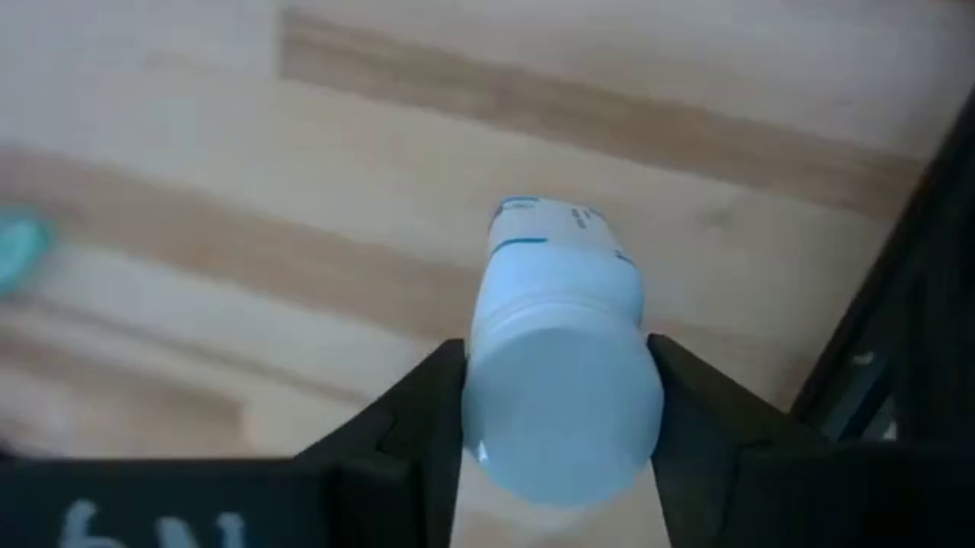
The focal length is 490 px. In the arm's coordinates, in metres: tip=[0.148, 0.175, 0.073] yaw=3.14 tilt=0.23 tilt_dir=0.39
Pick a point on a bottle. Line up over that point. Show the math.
Bottle: at (564, 393)
Where the gripper would land: (539, 360)
Offset right in the picture ≈ 0.007 m
Offset up in the picture ≈ 0.010 m (measured in the arm's xy plane; from this camera angle, the point appears below the landing spot)
Picture right, in the arm's axes = (cos(yaw), sin(yaw)) = (cos(3.14), sin(3.14)) = (-1.000, 0.002)
Picture up, in the arm's axes = (-sin(yaw), cos(yaw)) = (-0.002, -1.000)
Move = offset right * picture right + offset up * picture up = 0.007 * (-1.000, 0.002) + 0.010 * (-0.002, -1.000) = (-0.007, -0.010) m
Goal = tip + move = (0.148, 0.175) + (-0.007, -0.010) = (0.141, 0.165) m
Distance to move = sqrt((-0.007)^2 + (-0.010)^2) = 0.012 m
Lined up before the move (within 0.02 m)? 0.012 < 0.02, so yes
